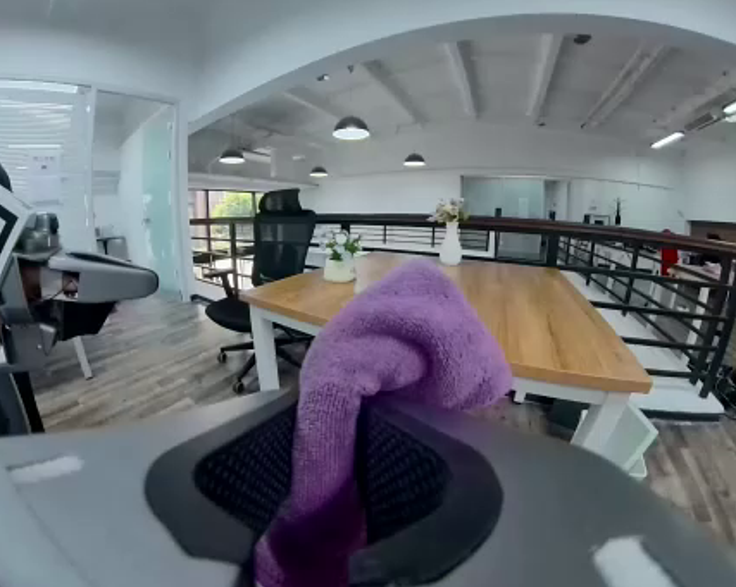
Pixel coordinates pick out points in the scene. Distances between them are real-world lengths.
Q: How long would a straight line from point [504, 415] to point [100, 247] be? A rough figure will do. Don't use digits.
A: Twenty-one feet.
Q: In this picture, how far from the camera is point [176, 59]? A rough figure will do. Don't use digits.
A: Six feet.
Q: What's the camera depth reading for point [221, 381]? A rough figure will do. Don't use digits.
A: Five feet.
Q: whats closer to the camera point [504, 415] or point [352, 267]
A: Point [352, 267].
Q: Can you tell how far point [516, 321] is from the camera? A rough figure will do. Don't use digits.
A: Two feet.
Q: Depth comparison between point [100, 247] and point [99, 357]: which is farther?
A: Point [100, 247].
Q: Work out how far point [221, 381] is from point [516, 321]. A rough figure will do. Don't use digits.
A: Five feet.
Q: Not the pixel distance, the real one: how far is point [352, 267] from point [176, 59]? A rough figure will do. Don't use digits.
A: Eleven feet.
